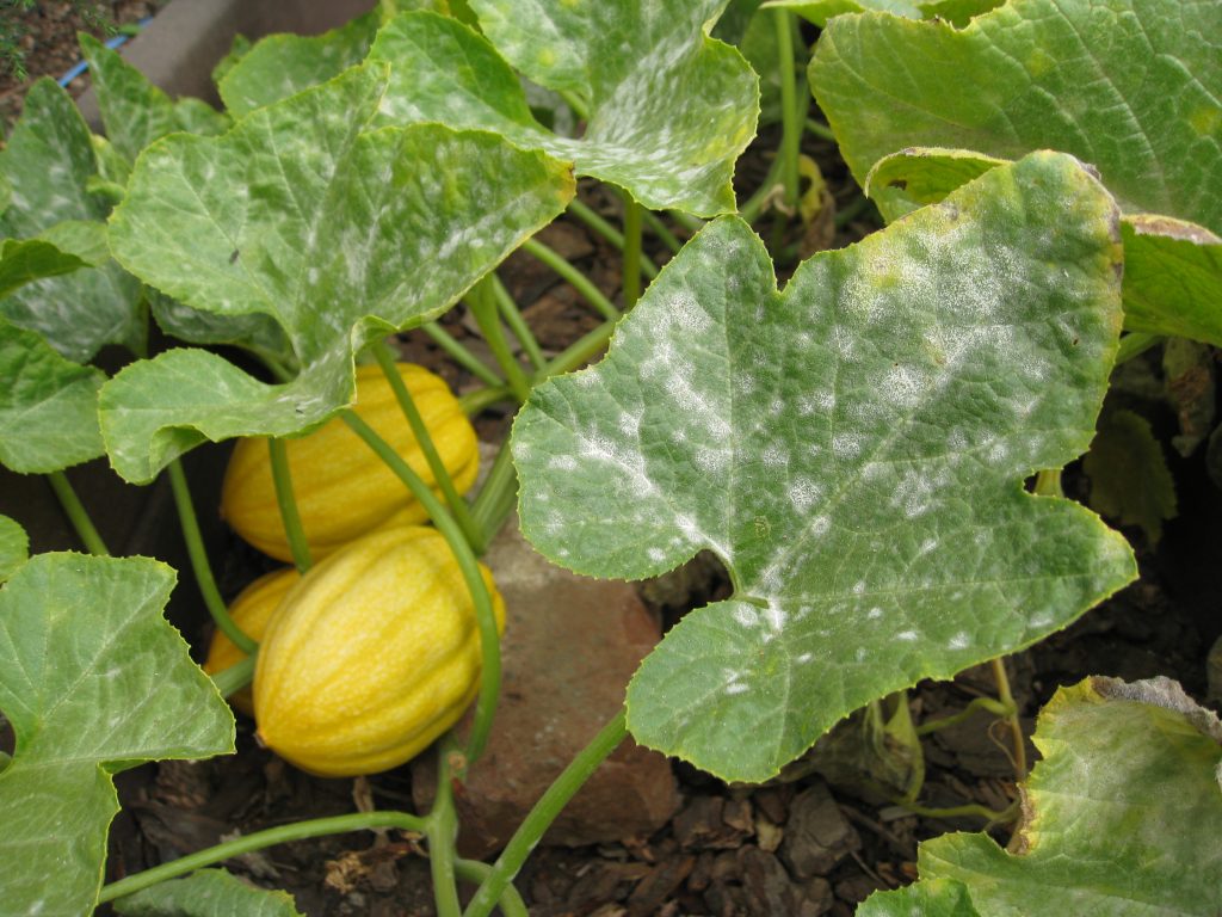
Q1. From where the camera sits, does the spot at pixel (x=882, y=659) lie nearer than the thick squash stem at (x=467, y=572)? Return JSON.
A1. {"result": true}

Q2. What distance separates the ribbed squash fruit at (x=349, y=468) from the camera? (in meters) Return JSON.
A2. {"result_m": 0.856}

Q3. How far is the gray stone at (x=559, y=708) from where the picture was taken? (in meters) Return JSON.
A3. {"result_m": 0.839}

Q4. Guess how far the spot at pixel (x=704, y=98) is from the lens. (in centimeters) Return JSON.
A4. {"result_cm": 71.3}

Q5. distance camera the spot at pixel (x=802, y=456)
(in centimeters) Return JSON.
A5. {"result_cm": 64.4}

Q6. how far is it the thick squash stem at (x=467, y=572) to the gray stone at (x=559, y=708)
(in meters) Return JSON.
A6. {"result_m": 0.095}

